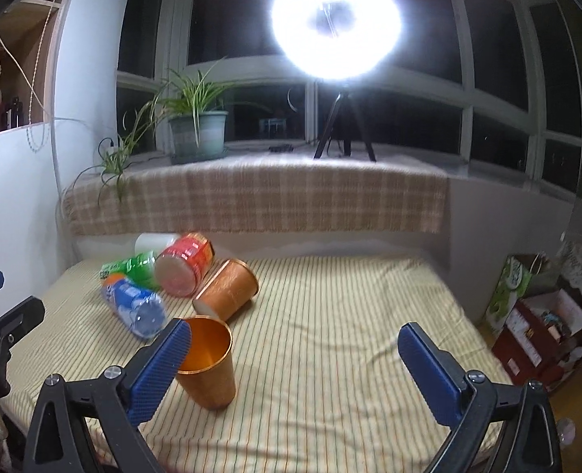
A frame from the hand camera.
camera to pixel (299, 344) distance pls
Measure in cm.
approx. 30.2 cm
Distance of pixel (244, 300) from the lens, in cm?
approx. 35.4 cm
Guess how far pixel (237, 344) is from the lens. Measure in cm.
approx. 30.1 cm
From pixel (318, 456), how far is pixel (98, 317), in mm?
approx. 400 mm
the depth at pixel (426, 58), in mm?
approx. 952 mm
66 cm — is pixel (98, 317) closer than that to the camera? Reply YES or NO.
YES
